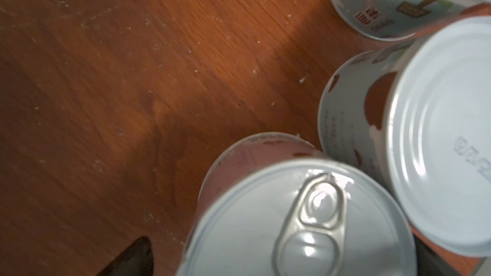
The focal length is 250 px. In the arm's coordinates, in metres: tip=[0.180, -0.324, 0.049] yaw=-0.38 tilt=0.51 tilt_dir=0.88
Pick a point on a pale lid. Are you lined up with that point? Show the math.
Pale lid: at (259, 266)
Spot straight below the gripper: (275, 249)
Gap right in the image ≈ -0.008 m
Gap up in the image ≈ 0.007 m, after correcting for the viewing angle (in raw pixels, the point is below the landing spot)
Image right, in the arm's axes = (cos(yaw), sin(yaw)) = (cos(-0.38), sin(-0.38)) = (0.929, -0.371)
Image up, in the arm's axes = (-sin(yaw), cos(yaw)) = (0.371, 0.929)
Move = gap right * image right + gap up * image up = -0.008 * (0.929, -0.371) + 0.007 * (0.371, 0.929) = (-0.005, 0.009) m
Goal = tip + move = (0.180, -0.324) + (-0.005, 0.009) = (0.175, -0.315) m
Length of the move = sqrt((-0.005)^2 + 0.009^2) = 0.010 m
Lined up (within 0.02 m)? 0.010 < 0.02, so yes
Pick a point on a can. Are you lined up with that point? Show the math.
Can: at (446, 113)
Spot straight below the gripper: (275, 249)
Gap right in the image ≈ 0.051 m
Gap up in the image ≈ 0.046 m
Image right, in the arm's axes = (cos(yaw), sin(yaw)) = (cos(-0.38), sin(-0.38)) = (0.929, -0.371)
Image up, in the arm's axes = (-sin(yaw), cos(yaw)) = (0.371, 0.929)
Move = gap right * image right + gap up * image up = 0.051 * (0.929, -0.371) + 0.046 * (0.371, 0.929) = (0.064, 0.024) m
Goal = tip + move = (0.180, -0.324) + (0.064, 0.024) = (0.244, -0.300) m
Length of the move = sqrt(0.064^2 + 0.024^2) = 0.068 m
Lined up (within 0.02 m)? 0.068 >= 0.02, so no
